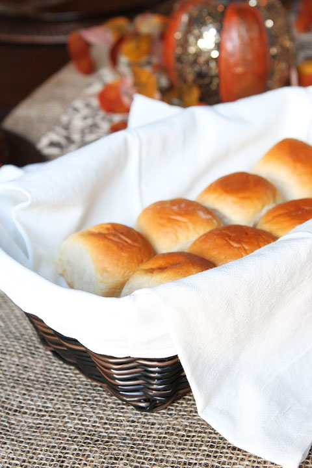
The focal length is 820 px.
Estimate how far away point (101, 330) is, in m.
0.489
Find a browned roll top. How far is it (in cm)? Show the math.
Position in the image: (166, 270)
Opposite edges: (125, 285), (205, 259)
Size in pixels = sqrt((205 - 125)^2 + (285 - 259)^2) = 84 px
Actual size ≈ 5.8 cm
Distance from the camera = focal length * actual size / size in pixels = 820 * 5.8 / 84 = 56.6 cm
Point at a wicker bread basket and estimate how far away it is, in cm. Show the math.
Position in the image: (121, 370)
Opposite edges: (26, 314), (182, 395)
Size in pixels = sqrt((182 - 26)^2 + (395 - 314)^2) = 176 px
Actual size ≈ 11.6 cm
Distance from the camera = focal length * actual size / size in pixels = 820 * 11.6 / 176 = 54.0 cm
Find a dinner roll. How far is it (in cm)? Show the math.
Position in the image: (103, 258)
Opposite edges: (58, 271), (149, 244)
Size in pixels = sqrt((149 - 58)^2 + (271 - 244)^2) = 95 px
Actual size ≈ 6.9 cm
Distance from the camera = focal length * actual size / size in pixels = 820 * 6.9 / 95 = 59.6 cm
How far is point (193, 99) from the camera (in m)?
0.866
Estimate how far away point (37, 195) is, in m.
0.604
